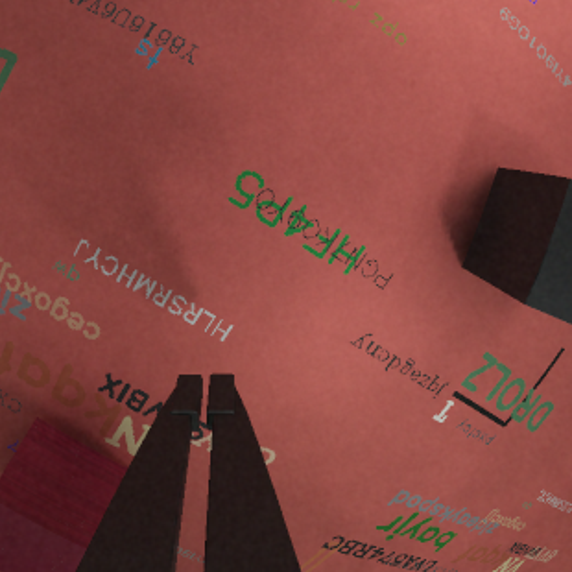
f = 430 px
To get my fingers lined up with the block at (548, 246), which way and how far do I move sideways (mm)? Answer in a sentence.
I need to move sideways to line up with the block at (548, 246), and the move is 112 millimeters to the right.
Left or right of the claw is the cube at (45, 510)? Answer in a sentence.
To line up with the cube at (45, 510), the gripper must shift left.
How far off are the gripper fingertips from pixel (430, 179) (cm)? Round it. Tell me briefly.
Measured from the fingertips, pixel (430, 179) is 11 centimeters away.
